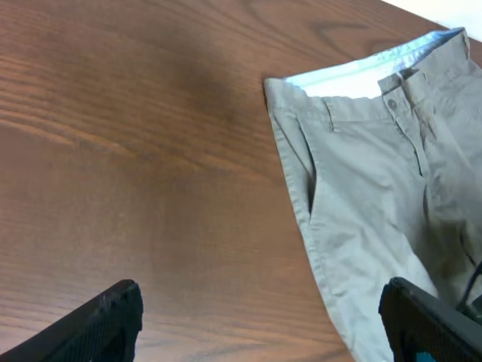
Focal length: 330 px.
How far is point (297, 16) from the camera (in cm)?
48.2
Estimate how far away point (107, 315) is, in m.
0.075
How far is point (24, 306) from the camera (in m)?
0.298
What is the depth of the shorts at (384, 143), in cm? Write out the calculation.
Physical span ≈ 36.7 cm
Endpoints: (342, 65), (463, 288)
Span in pixels = √((463 − 342)² + (288 − 65)²) = 254 px
Depth = focal length × physical span ÷ span in pixels = 330 × 36.7 ÷ 254 = 47.7 cm
